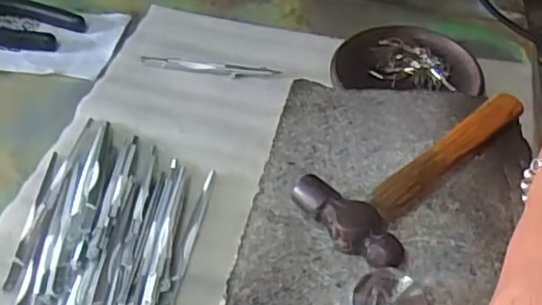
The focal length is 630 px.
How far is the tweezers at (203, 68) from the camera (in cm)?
48.8
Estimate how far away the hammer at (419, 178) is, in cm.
35.1
